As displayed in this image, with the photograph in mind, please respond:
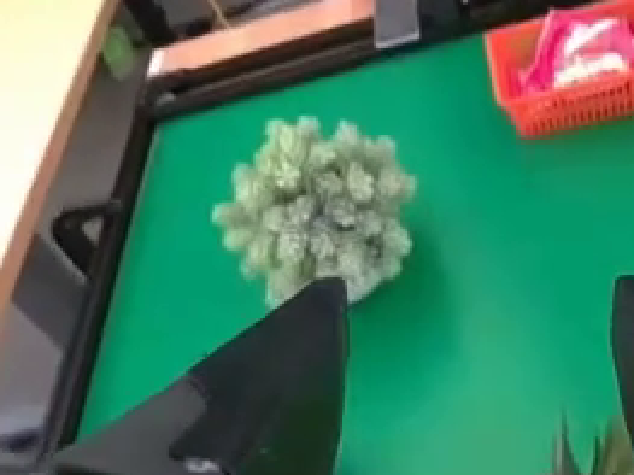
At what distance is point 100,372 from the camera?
696 mm

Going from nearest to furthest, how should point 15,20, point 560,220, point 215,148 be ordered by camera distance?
point 560,220, point 215,148, point 15,20

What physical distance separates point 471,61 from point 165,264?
1.201 feet

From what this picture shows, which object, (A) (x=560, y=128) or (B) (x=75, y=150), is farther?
(B) (x=75, y=150)

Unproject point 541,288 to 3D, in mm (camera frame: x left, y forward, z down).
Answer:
(-170, 579, 38)

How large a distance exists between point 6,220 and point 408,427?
532mm

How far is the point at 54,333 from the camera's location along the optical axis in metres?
0.754

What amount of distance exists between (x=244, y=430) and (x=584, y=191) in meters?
0.601

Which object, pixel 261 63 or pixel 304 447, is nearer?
pixel 304 447

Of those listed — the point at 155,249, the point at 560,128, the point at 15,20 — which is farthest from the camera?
the point at 15,20

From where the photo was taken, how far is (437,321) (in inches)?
23.45

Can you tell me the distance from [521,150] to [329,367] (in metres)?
0.636

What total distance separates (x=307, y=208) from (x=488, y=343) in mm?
164

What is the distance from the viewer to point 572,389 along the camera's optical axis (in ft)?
1.690

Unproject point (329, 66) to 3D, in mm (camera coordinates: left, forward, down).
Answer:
(-15, 862, -191)

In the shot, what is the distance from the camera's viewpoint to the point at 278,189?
0.561 m

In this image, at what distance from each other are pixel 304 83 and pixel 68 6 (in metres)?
0.535

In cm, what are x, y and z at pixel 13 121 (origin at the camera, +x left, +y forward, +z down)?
(37.9, 102.2, -14.8)

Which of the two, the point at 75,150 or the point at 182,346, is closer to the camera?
the point at 182,346

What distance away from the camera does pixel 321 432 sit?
72 millimetres

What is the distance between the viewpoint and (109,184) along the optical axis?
2.929 ft

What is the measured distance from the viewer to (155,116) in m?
0.918

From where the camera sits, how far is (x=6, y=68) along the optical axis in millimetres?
1137
